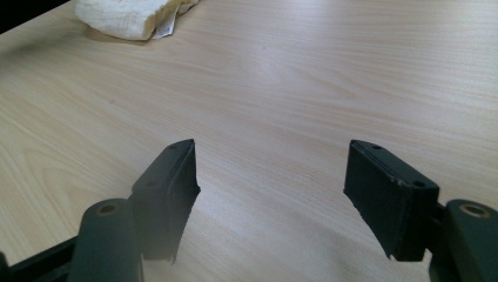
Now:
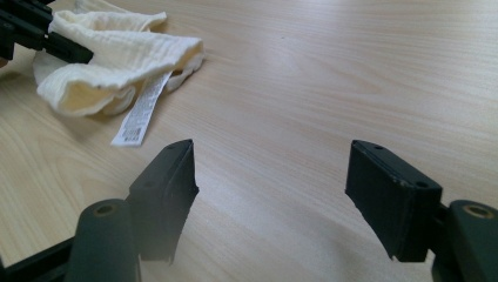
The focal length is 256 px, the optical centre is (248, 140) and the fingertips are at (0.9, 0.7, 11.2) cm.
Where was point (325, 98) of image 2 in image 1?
[304, 104]
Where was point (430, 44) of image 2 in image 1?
[403, 52]
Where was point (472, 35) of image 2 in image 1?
[442, 45]
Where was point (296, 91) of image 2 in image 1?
[276, 98]
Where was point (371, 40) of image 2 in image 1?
[347, 49]
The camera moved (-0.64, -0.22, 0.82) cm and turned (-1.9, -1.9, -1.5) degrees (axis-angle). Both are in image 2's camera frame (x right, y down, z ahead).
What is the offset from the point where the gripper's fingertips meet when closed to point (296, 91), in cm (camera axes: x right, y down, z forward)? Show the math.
Match in image 1: (276, 98)
Lens distortion: small
Corrected for the turn = (276, 98) rotated by (1.9, 1.9, 1.5) degrees = (286, 90)
Parallax in x = 286 - 296 = -10 px
Pixels from centre = 286 - 248 = 38 px
Depth = (focal length * move right - pixels from centre * move ahead) / parallax = (256 * (-0.64) - 38 * 0.82) / (-10) = (-163.84 - 31.16) / (-10) = -195 / (-10) = 19.5 cm
Right of the camera = (x - centre x) * depth / focal length = (296 - 248) * 19.5 / 256 = 3.7 cm
Down from the camera = (y - centre y) * depth / focal length = (91 - 140) * 19.5 / 256 = -3.7 cm
From the fingertips = (right, down, depth) - fingertips = (3.7, -3.7, 19.5) - (0.9, 0.7, 11.2) = (2.8, -4.4, 8.3) cm
Is that point where the fingertips would close? no
